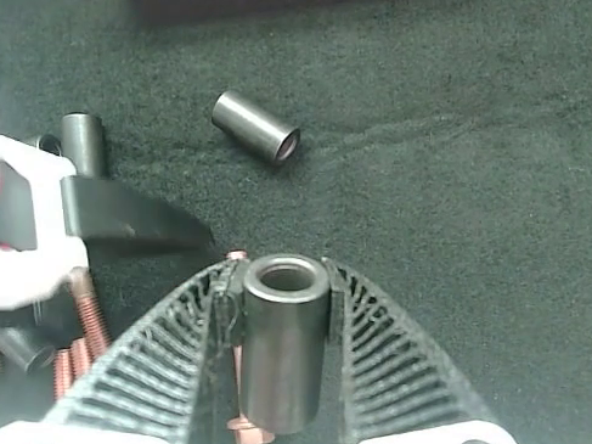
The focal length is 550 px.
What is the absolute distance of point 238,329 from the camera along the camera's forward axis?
0.12 metres

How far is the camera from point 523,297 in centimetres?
21.3

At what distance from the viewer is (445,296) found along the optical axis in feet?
0.72

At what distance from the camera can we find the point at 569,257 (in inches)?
8.25

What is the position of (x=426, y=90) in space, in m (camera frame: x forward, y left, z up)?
(0.224, -0.053, 0.054)

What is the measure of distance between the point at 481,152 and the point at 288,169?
0.08 meters

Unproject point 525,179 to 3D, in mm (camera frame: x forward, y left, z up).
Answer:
(215, -89, 17)

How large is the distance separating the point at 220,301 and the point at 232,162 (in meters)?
0.13

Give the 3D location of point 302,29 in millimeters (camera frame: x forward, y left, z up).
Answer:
(235, -3, 83)

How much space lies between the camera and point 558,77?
21.3cm

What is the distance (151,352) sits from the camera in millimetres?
99

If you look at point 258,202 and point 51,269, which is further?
point 258,202

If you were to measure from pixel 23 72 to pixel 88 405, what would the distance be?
0.754ft

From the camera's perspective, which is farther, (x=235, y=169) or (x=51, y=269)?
(x=235, y=169)

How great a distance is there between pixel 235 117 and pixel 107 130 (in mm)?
70

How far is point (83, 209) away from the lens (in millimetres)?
185

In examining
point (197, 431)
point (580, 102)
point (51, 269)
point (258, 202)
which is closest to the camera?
point (197, 431)

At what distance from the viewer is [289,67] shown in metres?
0.24

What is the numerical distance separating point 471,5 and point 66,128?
0.18 metres

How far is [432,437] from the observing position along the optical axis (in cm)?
8.0

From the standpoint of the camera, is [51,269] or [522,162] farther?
[522,162]

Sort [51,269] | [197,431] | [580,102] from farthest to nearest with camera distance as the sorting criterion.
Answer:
1. [580,102]
2. [51,269]
3. [197,431]

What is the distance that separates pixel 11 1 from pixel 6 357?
0.17 meters
